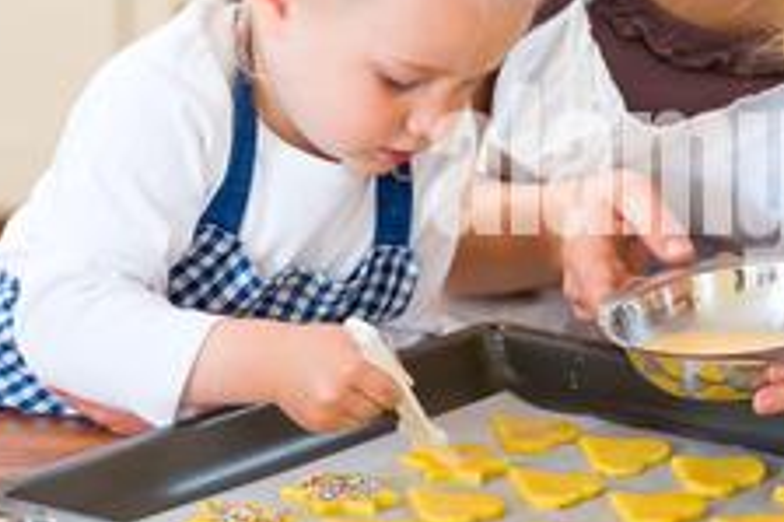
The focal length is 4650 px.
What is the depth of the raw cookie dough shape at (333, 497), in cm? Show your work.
Opposite edges: (280, 493), (399, 493)
True size ≈ 5.8 cm
Apparent size = 399 - 280 = 119 px
Depth = focal length * true size / apparent size = 4650 * 5.8 / 119 = 226.6 cm
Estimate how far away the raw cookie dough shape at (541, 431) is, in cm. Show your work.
Opposite edges: (492, 433), (582, 433)
True size ≈ 4.5 cm
Apparent size = 582 - 492 = 90 px
Depth = focal length * true size / apparent size = 4650 * 4.5 / 90 = 232.5 cm
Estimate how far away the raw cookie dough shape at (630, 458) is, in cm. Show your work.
Opposite edges: (579, 448), (672, 450)
True size ≈ 4.7 cm
Apparent size = sqrt((672 - 579)^2 + (450 - 448)^2) = 93 px
Depth = focal length * true size / apparent size = 4650 * 4.7 / 93 = 235.0 cm
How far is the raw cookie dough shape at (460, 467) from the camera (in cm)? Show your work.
Opposite edges: (403, 464), (506, 464)
True size ≈ 5.1 cm
Apparent size = 506 - 403 = 103 px
Depth = focal length * true size / apparent size = 4650 * 5.1 / 103 = 230.2 cm
